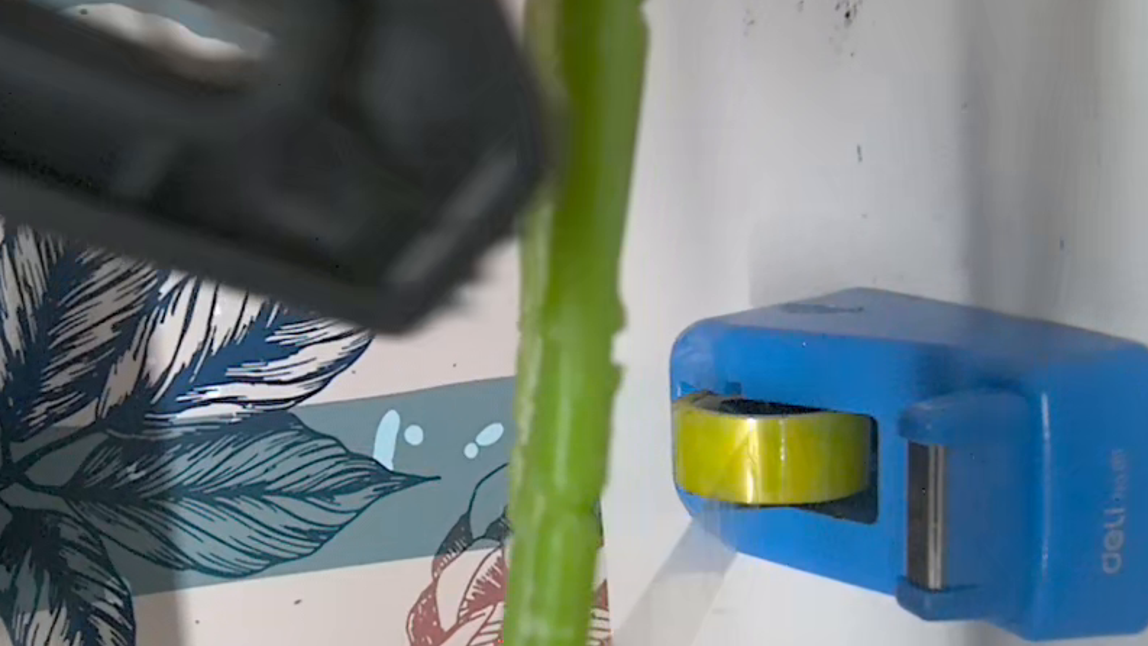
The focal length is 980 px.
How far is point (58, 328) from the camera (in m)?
0.49
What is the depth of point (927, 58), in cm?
22.8
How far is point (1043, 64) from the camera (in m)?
0.20
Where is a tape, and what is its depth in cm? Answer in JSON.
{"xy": [752, 452], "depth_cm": 21.7}
